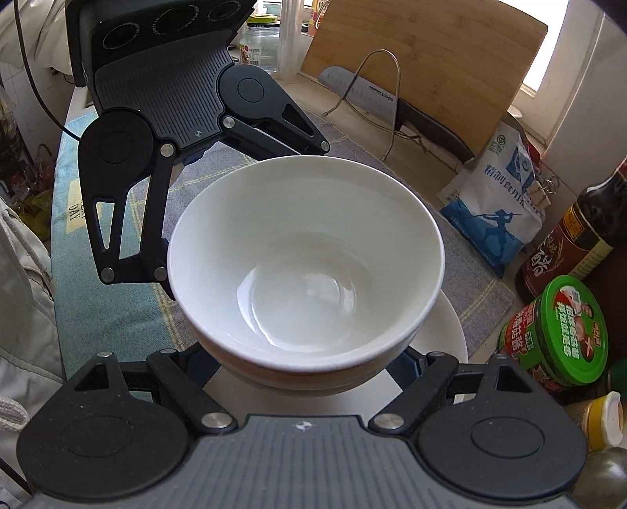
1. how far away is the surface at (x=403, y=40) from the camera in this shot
305 millimetres.
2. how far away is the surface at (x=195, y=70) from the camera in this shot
129 millimetres.
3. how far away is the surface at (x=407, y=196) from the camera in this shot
119 millimetres.
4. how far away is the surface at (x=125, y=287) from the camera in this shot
231 millimetres.
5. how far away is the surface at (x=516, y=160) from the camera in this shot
262 millimetres.
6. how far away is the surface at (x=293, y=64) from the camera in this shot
524 millimetres.
